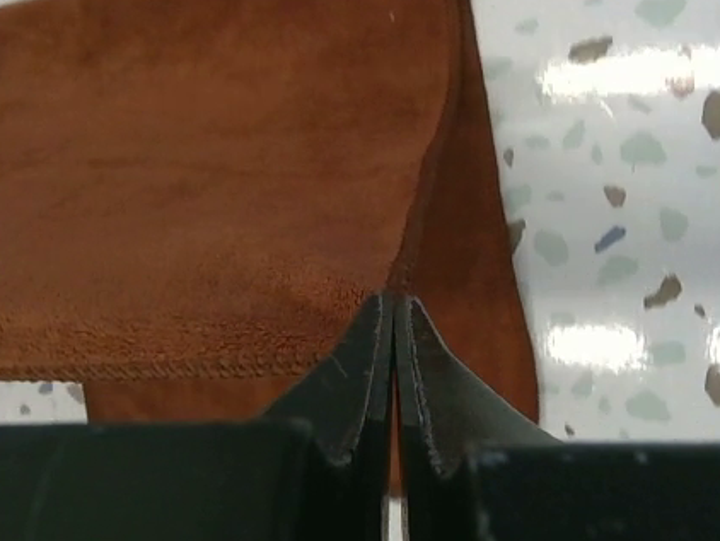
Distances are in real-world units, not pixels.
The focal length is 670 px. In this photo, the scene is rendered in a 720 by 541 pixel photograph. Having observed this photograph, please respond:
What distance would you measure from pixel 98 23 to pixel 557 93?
10.03 inches

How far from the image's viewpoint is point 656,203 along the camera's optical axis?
0.289 meters

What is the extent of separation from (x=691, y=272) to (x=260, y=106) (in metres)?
0.219

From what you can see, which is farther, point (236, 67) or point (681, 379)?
point (236, 67)

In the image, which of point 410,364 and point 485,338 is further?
point 485,338

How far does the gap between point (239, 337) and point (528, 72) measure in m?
0.198

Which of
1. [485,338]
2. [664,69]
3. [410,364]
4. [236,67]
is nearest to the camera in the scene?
[410,364]

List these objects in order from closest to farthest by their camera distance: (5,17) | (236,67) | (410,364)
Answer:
1. (410,364)
2. (236,67)
3. (5,17)

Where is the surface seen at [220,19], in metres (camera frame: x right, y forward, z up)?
(-0.073, 0.349, 0.132)

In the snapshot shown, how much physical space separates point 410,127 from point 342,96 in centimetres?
4.2

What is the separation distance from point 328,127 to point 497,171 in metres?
0.083

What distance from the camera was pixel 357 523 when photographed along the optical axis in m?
0.051

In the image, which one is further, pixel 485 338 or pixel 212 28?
pixel 212 28

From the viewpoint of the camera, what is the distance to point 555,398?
32.6cm

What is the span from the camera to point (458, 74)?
0.994ft

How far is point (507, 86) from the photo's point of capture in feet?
1.001

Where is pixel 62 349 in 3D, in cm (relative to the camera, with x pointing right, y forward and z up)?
(-8.4, 19.7, -2.2)

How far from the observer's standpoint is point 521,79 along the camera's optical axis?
302 mm

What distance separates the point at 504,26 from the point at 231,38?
143 millimetres

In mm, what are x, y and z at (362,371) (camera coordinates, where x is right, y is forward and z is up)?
(0, 99, -14)

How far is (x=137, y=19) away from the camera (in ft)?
1.202

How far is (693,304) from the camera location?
29.1cm

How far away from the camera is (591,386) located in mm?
317
